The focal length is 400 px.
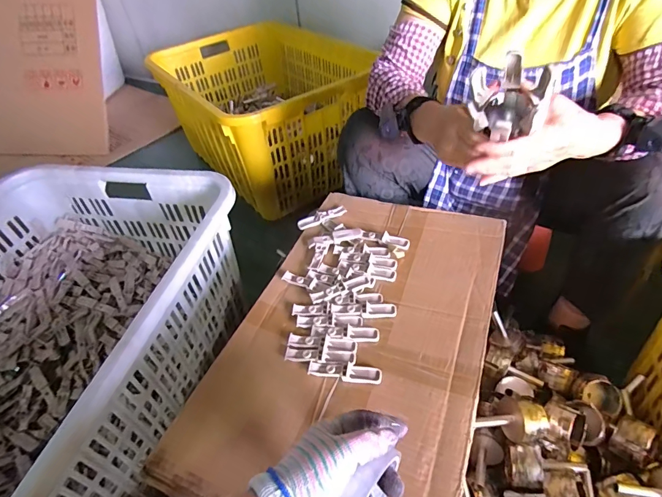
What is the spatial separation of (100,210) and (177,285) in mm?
520

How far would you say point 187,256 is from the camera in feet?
2.15

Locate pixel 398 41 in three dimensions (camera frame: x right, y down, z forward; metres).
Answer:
(0.125, -0.381, 0.732)

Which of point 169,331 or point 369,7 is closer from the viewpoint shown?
point 169,331

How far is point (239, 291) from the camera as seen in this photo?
3.075 ft

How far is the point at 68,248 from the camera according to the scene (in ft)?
3.27

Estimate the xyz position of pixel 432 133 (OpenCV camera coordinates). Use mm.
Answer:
(152, -173, 596)

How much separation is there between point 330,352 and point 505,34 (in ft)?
1.96

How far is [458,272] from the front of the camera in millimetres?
643

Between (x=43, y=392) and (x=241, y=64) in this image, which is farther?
(x=241, y=64)

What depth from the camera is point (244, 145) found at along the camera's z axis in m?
1.13

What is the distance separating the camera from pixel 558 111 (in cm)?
49.6

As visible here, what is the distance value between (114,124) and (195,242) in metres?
1.54

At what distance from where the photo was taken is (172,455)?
0.48 metres

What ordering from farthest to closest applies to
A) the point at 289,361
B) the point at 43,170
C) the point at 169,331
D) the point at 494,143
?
the point at 43,170 → the point at 169,331 → the point at 289,361 → the point at 494,143

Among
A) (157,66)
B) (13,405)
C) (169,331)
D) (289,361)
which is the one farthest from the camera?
(157,66)

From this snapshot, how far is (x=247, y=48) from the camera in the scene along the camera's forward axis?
1.73 metres

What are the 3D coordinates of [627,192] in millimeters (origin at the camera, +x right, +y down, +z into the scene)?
(437, -83, 585)

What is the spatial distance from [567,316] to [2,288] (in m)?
1.26

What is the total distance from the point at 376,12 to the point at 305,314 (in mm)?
1613

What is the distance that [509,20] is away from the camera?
65.9cm

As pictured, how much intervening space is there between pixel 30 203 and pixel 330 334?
87.1cm

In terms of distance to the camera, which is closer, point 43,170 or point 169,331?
point 169,331
